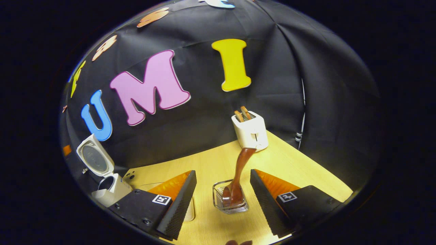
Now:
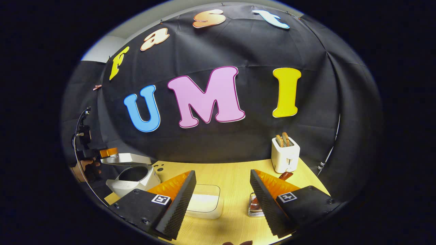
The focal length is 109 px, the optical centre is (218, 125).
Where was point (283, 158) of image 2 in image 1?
[246, 134]
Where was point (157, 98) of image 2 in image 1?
[104, 102]
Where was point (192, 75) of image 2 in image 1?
[130, 69]
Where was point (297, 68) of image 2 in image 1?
[241, 38]
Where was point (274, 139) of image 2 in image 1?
[233, 117]
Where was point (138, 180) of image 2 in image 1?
[108, 188]
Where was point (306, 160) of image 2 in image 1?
[278, 133]
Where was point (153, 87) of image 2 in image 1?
[99, 91]
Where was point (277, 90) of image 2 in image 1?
[221, 63]
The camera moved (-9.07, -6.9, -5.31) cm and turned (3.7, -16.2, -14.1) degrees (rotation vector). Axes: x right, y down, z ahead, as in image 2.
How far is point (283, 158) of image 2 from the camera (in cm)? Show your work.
In image 1: (246, 134)
Lens distortion: too large to triangulate
Estimated depth ≈ 43.7 cm
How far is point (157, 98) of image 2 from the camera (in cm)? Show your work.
In image 1: (104, 102)
Lens distortion: too large to triangulate
Estimated depth ≈ 53.5 cm
